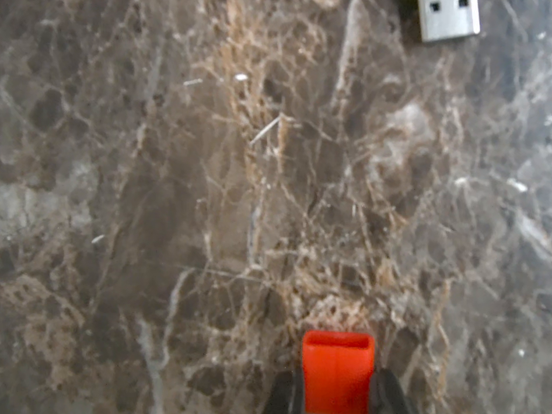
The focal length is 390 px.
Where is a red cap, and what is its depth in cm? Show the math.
Position in the image: (337, 373)
Edge pixels: (302, 372), (371, 376)
Size in the image = sqrt((371 - 302)^2 + (376 - 372)^2) = 69 px
Physical size ≈ 1.6 cm
Depth = focal length * physical size / size in the image = 390 * 1.6 / 69 = 9.0 cm
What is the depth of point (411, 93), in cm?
9.2
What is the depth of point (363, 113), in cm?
9.4
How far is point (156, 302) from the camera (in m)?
0.103
